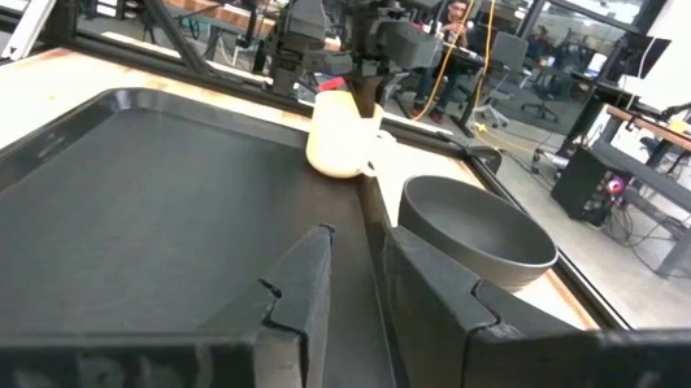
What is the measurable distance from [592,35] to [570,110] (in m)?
0.721

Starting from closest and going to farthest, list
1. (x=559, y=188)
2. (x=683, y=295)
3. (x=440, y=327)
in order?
1. (x=440, y=327)
2. (x=683, y=295)
3. (x=559, y=188)

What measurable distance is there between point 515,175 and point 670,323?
1699 millimetres

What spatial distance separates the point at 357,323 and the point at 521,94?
4440mm

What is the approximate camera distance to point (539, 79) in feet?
13.818

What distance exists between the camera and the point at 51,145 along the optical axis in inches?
14.96

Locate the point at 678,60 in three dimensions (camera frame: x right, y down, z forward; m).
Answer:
(2.641, -1.065, 3.422)

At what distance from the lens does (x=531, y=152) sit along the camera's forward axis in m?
4.313

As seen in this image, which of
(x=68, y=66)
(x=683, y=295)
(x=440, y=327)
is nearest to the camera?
(x=440, y=327)

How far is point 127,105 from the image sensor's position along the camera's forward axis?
0.530m

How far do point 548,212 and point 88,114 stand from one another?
3342mm

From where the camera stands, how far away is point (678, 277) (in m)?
2.950

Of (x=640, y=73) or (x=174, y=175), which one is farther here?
(x=640, y=73)

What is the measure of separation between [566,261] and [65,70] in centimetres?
71.4

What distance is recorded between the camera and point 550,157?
4.018m

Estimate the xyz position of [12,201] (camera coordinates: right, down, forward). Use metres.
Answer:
(-0.260, 0.006, 0.315)

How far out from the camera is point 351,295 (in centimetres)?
36.0

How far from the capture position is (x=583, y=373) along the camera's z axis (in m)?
0.038

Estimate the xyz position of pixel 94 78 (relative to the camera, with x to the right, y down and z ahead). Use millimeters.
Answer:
(-360, -165, 579)

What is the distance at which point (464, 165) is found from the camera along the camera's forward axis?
0.784 metres

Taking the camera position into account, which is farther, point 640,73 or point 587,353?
point 640,73

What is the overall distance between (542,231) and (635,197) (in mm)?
3528

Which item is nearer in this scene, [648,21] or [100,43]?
[100,43]
